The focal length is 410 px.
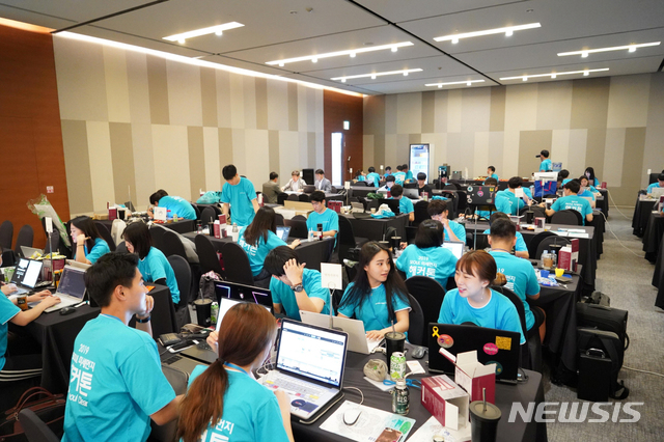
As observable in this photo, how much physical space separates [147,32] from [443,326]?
7.02 meters

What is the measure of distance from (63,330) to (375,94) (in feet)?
47.9

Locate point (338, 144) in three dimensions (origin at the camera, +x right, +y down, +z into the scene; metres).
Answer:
(0.25, -2.79, 15.02)

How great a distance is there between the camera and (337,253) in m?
6.84

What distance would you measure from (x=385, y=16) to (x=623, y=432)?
5529 mm

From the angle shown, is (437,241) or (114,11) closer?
(437,241)

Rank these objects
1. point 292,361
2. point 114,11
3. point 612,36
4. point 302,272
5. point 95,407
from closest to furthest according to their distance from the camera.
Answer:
point 95,407, point 292,361, point 302,272, point 114,11, point 612,36

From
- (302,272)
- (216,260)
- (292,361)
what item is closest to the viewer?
(292,361)

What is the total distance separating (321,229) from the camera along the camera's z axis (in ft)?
18.7

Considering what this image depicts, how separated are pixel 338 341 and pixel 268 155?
1034 cm

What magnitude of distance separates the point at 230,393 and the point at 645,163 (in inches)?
585

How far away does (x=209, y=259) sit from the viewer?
4.82m

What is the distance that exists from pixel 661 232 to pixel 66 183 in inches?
403

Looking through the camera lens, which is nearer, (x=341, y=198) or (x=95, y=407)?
(x=95, y=407)

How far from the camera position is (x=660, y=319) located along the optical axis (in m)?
4.60

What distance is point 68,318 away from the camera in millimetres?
2977

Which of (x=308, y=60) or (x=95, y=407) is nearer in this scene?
(x=95, y=407)

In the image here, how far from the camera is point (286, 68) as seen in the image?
33.3 feet

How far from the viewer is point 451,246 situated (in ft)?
13.4

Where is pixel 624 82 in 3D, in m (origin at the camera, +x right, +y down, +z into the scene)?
(8.71, -4.13, 12.25)

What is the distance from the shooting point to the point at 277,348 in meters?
2.21

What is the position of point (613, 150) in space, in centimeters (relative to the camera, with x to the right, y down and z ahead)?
(866, -215, 1263)

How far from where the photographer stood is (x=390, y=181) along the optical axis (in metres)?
9.59
